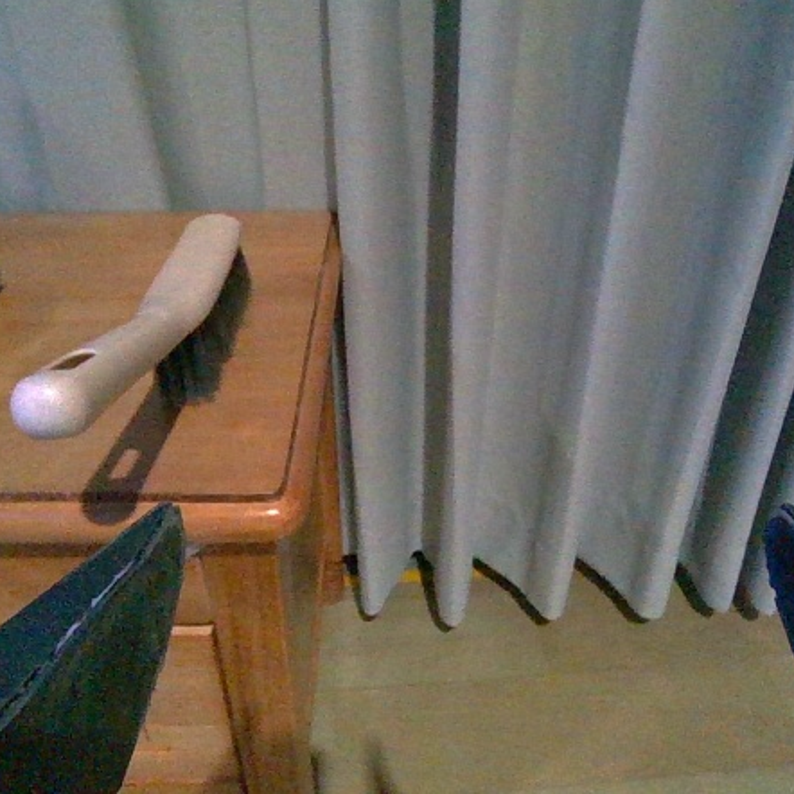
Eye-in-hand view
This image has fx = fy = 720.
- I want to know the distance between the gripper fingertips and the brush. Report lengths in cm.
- It measures 29.5 cm.
